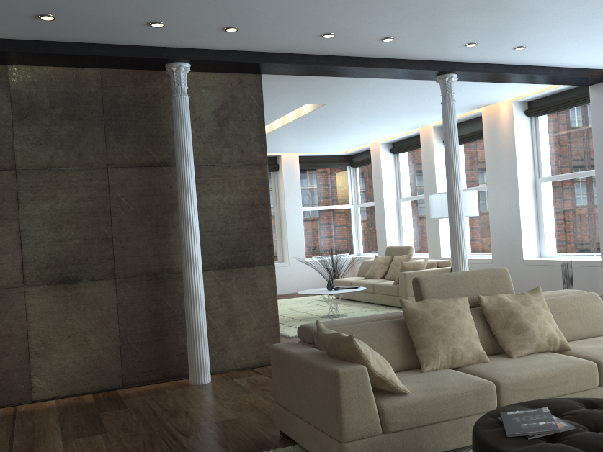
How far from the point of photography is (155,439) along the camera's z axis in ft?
13.8

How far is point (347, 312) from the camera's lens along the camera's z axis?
9862 millimetres

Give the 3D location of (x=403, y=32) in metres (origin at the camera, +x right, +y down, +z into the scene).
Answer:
(0.89, -1.71, 5.63)

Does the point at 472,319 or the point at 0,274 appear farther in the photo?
the point at 0,274

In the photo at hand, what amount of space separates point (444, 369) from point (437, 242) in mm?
7543

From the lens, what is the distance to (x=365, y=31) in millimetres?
5539

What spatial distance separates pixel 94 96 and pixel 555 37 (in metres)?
4.35

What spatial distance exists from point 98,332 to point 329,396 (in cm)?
309

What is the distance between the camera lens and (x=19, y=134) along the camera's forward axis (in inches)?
217

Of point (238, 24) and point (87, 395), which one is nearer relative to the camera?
point (238, 24)

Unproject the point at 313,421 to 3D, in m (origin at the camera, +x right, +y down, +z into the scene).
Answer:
(0.06, 1.09, 3.54)

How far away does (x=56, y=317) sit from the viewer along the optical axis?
5574mm

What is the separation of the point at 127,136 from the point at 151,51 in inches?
32.0

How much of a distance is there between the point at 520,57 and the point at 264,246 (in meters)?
3.38

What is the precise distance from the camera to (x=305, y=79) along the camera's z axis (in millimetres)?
7132

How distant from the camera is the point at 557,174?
9130mm

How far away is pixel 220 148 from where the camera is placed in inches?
244

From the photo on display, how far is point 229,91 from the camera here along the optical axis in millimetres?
6260

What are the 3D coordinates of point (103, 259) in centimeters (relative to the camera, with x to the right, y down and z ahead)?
(-178, 30, 574)

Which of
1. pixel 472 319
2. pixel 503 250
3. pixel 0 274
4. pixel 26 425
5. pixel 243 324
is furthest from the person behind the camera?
pixel 503 250

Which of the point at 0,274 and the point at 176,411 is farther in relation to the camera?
the point at 0,274

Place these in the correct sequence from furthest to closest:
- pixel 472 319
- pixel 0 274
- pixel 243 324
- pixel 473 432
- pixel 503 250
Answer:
pixel 503 250, pixel 243 324, pixel 0 274, pixel 472 319, pixel 473 432

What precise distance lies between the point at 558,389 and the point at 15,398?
4.31 metres
